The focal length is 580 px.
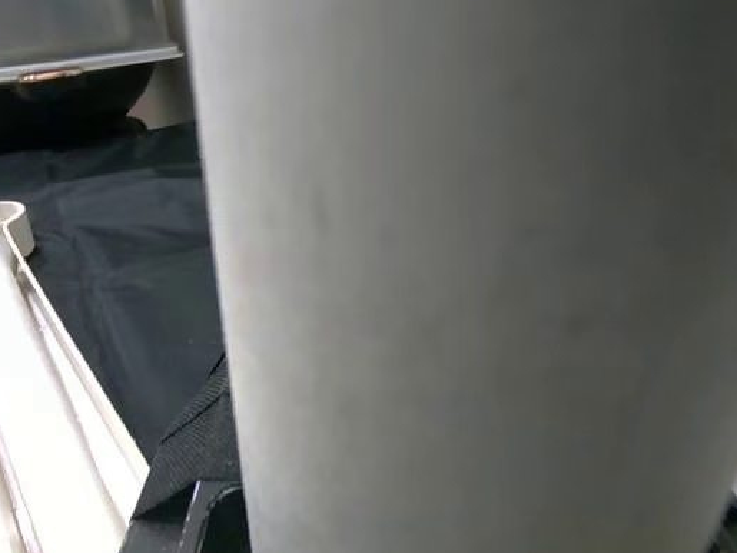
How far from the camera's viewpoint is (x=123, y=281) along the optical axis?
410mm

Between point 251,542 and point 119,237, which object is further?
point 119,237

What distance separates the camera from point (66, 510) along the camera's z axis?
0.214 m

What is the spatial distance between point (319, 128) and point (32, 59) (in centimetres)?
77.1

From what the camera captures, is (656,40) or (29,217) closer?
(656,40)

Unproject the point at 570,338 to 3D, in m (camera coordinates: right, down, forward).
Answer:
(0.016, 0.005, 0.047)

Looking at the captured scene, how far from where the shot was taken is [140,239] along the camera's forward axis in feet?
1.522

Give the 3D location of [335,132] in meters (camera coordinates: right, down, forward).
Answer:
(-0.002, -0.010, 0.041)

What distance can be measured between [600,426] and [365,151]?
31 millimetres

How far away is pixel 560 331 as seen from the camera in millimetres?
46

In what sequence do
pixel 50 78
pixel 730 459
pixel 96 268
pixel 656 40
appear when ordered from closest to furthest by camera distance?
pixel 656 40, pixel 730 459, pixel 96 268, pixel 50 78

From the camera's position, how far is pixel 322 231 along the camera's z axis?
45 mm

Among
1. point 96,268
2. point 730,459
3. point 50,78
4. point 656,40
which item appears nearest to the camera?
point 656,40

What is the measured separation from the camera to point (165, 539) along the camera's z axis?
62 millimetres

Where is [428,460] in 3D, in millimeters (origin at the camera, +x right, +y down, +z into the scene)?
(5, 16, 52)

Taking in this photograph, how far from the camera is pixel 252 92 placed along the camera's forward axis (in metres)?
0.042

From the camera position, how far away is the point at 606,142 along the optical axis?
1.58 inches

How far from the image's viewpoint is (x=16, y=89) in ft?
2.119

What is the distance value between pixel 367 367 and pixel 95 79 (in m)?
0.759

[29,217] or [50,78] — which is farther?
[50,78]

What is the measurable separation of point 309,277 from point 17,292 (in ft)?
1.220

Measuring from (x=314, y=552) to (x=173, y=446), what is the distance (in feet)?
0.067
